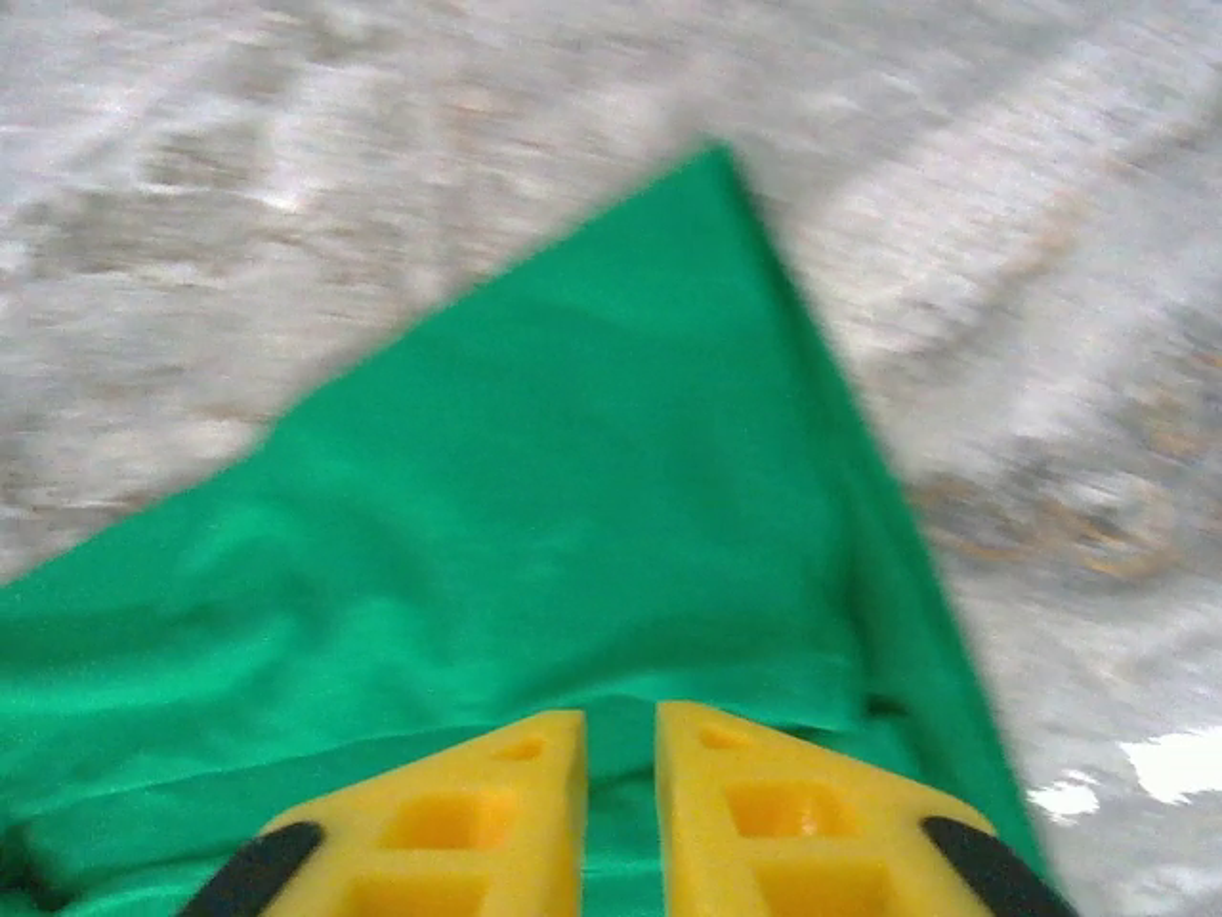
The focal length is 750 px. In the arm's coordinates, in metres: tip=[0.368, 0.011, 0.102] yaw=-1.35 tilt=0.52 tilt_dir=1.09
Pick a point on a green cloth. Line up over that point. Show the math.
Green cloth: pixel (575, 497)
Where the gripper would land: (768, 569)
Gap right in the picture ~ -0.048 m
Gap up in the picture ~ 0.015 m
Picture right, in the arm's axes = (cos(yaw), sin(yaw)) = (cos(-1.35), sin(-1.35)) = (0.219, -0.976)
Picture up, in the arm's axes = (-sin(yaw), cos(yaw)) = (0.976, 0.219)
Move = gap right * picture right + gap up * picture up = -0.048 * (0.219, -0.976) + 0.015 * (0.976, 0.219) = (0.004, 0.050) m
Goal = tip + move = (0.368, 0.011) + (0.004, 0.050) = (0.372, 0.061) m
Length of the move = sqrt(0.004**2 + 0.050**2) = 0.050 m
Lined up before the move (within 0.02 m)? 0.050 >= 0.02, so no
